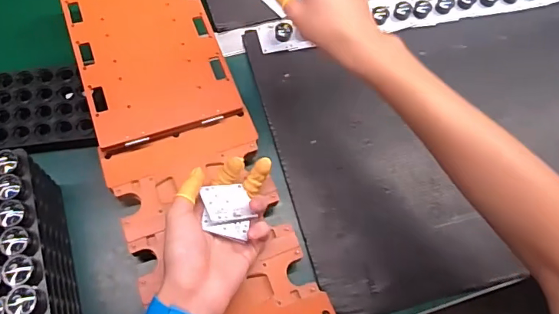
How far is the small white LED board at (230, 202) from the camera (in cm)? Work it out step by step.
Endpoints: (201, 199), (250, 199)
Physical size: about 4.7 cm
Size in the image = 250 - 201 = 49 px
Focal length: about 440 px
Depth = focal length * physical size / size in the image = 440 * 4.7 / 49 = 42.2 cm
